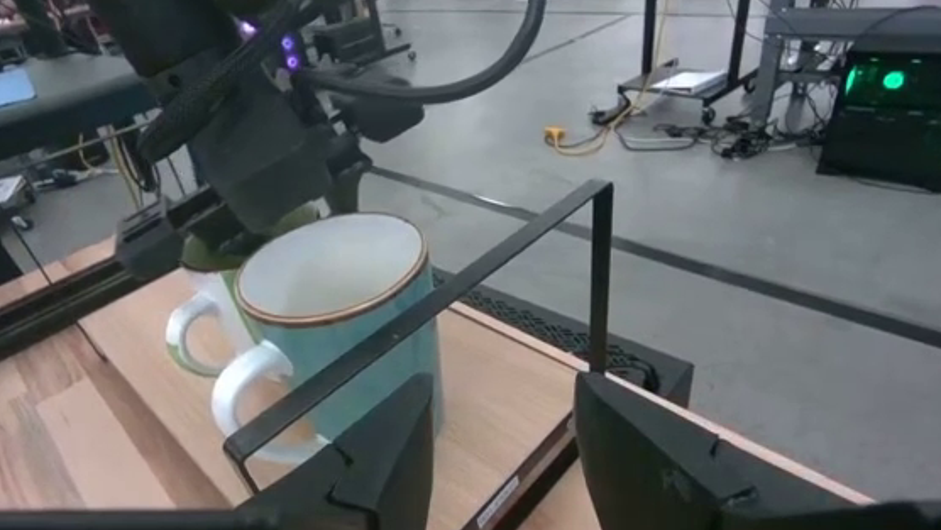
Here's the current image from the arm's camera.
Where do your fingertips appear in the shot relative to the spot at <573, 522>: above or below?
above
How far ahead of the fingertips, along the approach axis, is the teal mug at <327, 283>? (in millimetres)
approx. 164 millimetres
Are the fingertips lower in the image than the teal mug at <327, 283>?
yes
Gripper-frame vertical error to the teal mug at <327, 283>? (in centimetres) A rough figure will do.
3 centimetres down
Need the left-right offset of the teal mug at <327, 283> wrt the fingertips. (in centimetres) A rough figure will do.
7 centimetres to the left
